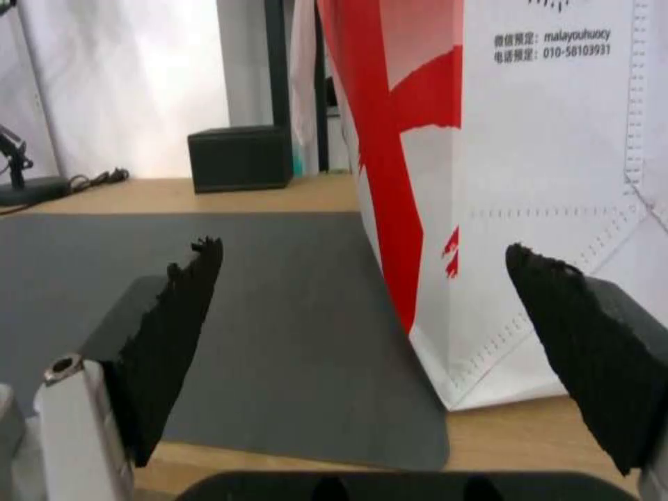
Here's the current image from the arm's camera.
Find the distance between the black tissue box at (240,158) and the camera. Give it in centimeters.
About 71 centimeters.

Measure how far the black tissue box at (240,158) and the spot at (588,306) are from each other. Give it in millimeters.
It comes to 698 millimeters.

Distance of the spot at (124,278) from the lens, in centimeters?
Maybe 43 centimeters.

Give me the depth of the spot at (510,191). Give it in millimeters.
Roughly 185 millimeters.

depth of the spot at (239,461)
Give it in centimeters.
The depth is 21 centimeters.

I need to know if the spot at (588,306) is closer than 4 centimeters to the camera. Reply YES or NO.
NO

